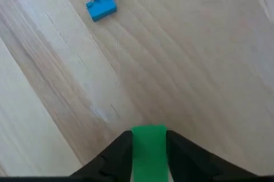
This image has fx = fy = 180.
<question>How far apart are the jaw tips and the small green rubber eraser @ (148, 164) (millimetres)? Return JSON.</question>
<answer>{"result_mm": 21}</answer>
